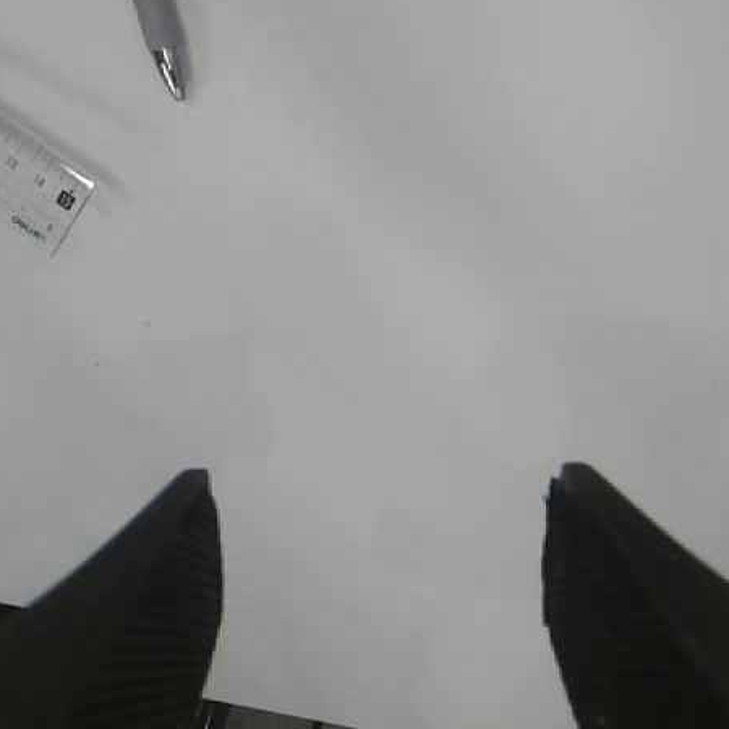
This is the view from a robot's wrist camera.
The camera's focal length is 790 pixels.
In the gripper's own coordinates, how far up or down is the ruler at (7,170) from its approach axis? 12 millimetres up
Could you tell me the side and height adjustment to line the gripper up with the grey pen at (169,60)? 63 millimetres left, then 44 millimetres up
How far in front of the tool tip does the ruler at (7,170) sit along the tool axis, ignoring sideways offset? 154 millimetres
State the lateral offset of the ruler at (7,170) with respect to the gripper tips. 115 millimetres left
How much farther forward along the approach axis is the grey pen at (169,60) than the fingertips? 167 millimetres
